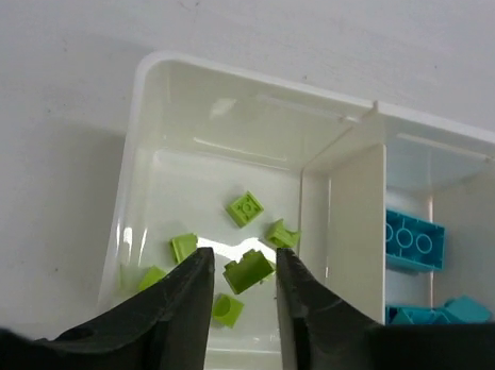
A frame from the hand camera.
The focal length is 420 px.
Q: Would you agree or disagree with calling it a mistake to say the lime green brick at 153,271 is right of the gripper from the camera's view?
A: agree
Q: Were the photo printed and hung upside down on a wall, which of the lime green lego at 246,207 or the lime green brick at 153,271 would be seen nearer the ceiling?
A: the lime green brick
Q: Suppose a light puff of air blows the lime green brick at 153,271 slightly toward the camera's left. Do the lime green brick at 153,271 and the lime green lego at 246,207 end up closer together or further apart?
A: further apart
